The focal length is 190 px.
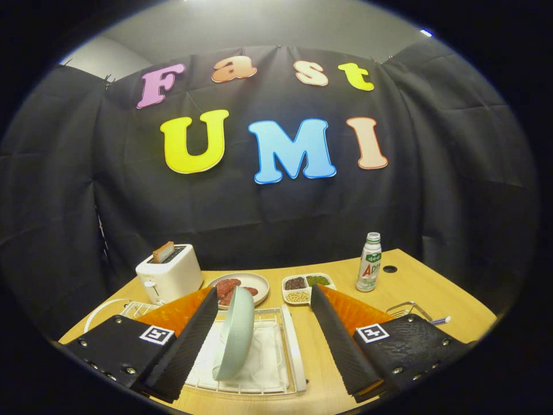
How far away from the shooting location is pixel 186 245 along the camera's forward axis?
547mm

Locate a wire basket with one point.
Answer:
[408,309]

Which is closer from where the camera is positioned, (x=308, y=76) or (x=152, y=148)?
(x=152, y=148)

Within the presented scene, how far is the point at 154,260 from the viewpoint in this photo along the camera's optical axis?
1.376 ft

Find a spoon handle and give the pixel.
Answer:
(441, 320)

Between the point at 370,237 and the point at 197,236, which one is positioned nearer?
the point at 370,237

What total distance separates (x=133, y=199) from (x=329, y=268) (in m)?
0.885

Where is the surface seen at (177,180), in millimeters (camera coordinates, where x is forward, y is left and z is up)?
(700, 407, 135)

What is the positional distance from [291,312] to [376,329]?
17.21 inches

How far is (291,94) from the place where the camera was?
0.748m

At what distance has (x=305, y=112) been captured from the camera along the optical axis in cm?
76.6

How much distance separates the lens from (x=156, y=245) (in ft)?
2.317

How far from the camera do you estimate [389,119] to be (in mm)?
792

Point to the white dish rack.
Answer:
(296, 357)

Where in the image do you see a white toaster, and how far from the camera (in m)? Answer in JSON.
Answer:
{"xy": [170, 276], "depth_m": 0.391}

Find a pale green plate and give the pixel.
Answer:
(234,334)

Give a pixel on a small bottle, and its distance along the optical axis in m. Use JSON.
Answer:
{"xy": [368, 262], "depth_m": 0.441}

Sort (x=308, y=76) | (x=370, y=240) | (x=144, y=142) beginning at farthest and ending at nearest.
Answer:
1. (x=308, y=76)
2. (x=144, y=142)
3. (x=370, y=240)

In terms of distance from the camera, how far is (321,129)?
787 mm

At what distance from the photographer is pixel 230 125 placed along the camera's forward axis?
722 mm

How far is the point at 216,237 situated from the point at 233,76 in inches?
34.98

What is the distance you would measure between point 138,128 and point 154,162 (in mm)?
244

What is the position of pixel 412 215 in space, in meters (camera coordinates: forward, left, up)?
(0.819, -0.726, -0.038)
